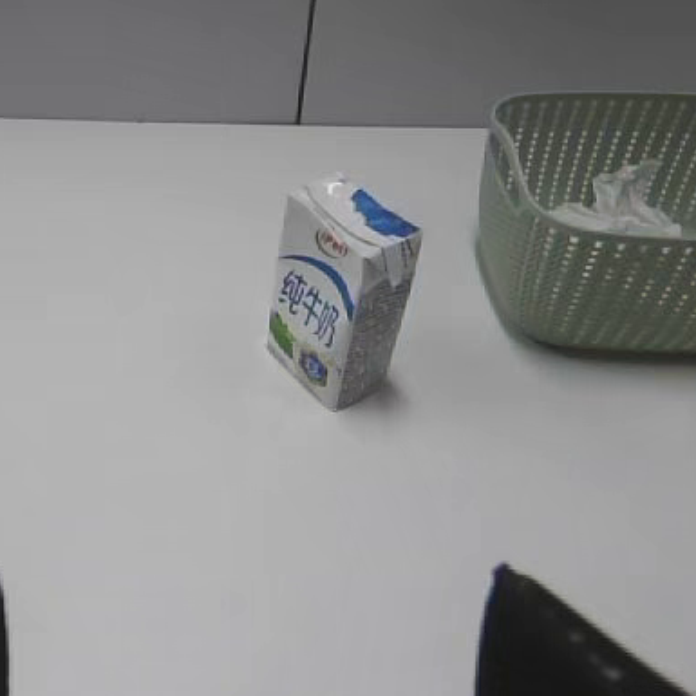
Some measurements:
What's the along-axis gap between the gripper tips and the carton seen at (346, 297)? 13 inches
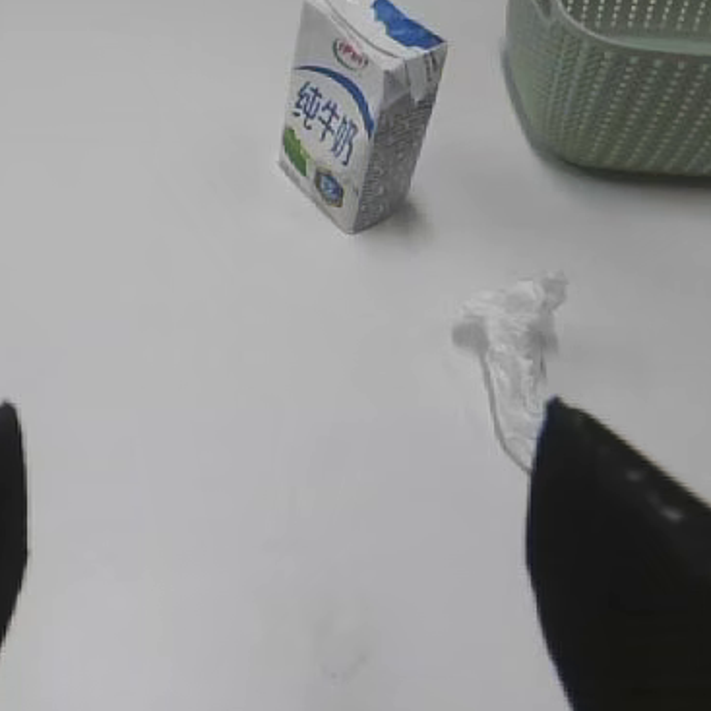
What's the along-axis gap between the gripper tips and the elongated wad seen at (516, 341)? 12 inches
